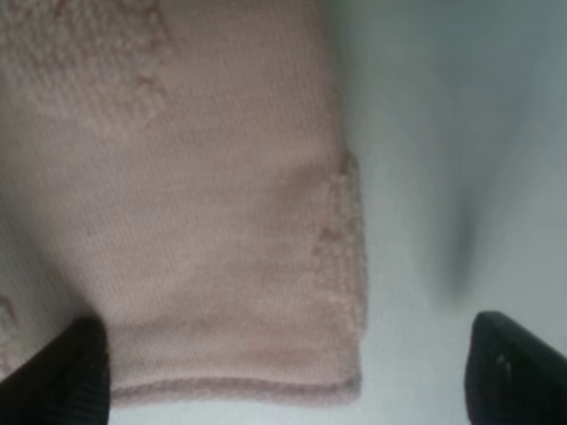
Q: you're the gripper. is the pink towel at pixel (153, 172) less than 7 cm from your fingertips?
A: Yes.
